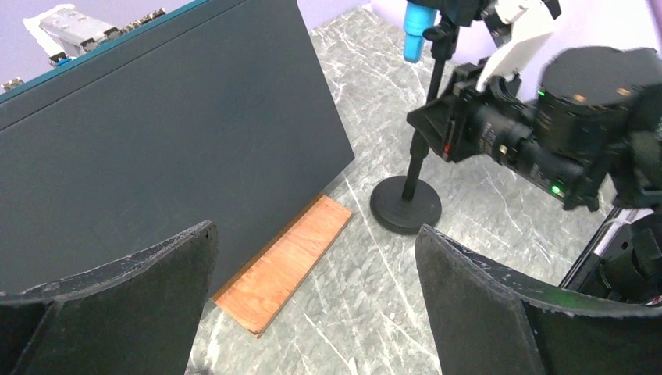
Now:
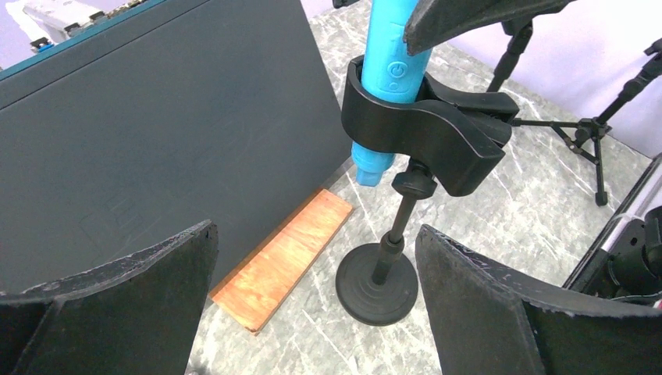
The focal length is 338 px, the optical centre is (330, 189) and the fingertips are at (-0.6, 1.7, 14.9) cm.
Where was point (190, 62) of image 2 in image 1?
[197, 74]
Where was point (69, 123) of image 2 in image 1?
[83, 132]
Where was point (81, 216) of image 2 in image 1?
[92, 221]
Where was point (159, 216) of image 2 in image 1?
[166, 220]
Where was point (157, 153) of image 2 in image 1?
[164, 160]
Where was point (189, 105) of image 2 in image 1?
[195, 115]
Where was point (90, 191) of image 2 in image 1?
[100, 196]
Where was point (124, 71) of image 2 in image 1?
[135, 83]
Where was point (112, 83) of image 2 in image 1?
[124, 95]
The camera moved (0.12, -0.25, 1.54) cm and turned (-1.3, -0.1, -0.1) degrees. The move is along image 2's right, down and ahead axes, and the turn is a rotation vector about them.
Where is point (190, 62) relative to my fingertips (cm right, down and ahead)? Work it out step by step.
Same point in image 1: (197, 74)
Lens distortion: small
Without the rotation = (197, 74) rotated by (1.3, 0.1, 0.1) degrees = (197, 65)
Disparity in x = 197 - 190 = 7 px, too small to triangulate
Depth by eye ≈ 33.2 cm
Right of the camera ≈ -13.9 cm
Down from the camera ≈ -12.6 cm
From the fingertips = (right, down, depth) - fingertips = (-13.9, -12.6, 33.2) - (-0.6, 1.7, 14.9) = (-13.3, -14.3, 18.3) cm
If I closed now, would that point be between the fingertips? no
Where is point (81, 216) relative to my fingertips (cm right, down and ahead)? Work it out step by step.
Same point in image 1: (92, 221)
Lens distortion: small, but there's too little parallax to triangulate reliably
Depth by eye ≈ 30.4 cm
Right of the camera ≈ -22.7 cm
Down from the camera ≈ 2.5 cm
From the fingertips = (right, down, depth) - fingertips = (-22.7, 2.5, 30.4) - (-0.6, 1.7, 14.9) = (-22.1, 0.8, 15.5) cm
If I closed now, would that point be between the fingertips? no
